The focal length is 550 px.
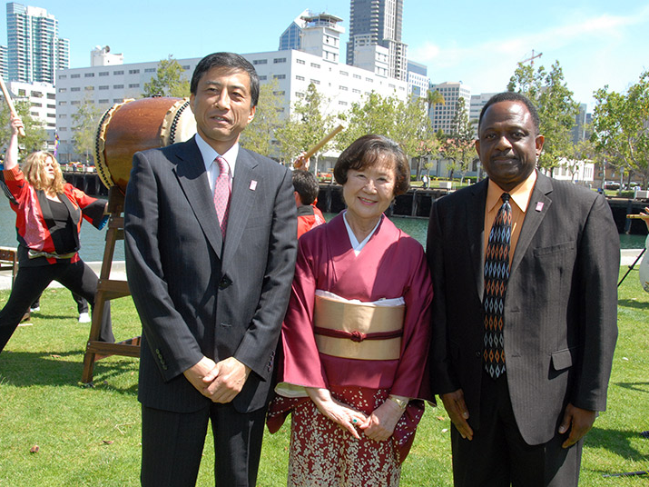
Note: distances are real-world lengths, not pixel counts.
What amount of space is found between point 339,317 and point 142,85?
74.9 metres

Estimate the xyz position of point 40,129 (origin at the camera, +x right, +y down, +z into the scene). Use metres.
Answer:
(-36.48, -14.64, 70.84)

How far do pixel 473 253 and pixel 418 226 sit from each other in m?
31.1

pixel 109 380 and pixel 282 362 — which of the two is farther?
pixel 109 380

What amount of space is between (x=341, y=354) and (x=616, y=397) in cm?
372

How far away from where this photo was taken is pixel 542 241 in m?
2.15

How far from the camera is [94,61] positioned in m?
77.3

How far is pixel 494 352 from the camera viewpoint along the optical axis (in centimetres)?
224

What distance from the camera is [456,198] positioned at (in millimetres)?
2429

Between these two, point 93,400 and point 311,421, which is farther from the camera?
point 93,400

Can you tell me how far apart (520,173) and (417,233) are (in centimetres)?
2662

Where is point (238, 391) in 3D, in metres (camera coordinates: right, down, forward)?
(-0.34, 0.59, 2.18)

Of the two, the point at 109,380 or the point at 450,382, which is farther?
the point at 109,380

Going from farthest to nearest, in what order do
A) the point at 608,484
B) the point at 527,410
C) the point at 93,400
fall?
the point at 93,400 > the point at 608,484 > the point at 527,410

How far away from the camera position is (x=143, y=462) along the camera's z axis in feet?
7.28

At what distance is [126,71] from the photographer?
7201 cm

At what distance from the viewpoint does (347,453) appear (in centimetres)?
235

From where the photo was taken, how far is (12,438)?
12.1ft

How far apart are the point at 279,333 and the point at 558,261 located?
1.16 metres

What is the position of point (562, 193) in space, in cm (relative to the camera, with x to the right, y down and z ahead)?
(97, -20, 222)

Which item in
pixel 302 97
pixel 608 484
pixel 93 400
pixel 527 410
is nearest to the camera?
pixel 527 410

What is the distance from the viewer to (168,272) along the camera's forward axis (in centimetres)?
217

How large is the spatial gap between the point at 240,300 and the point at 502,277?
107 cm
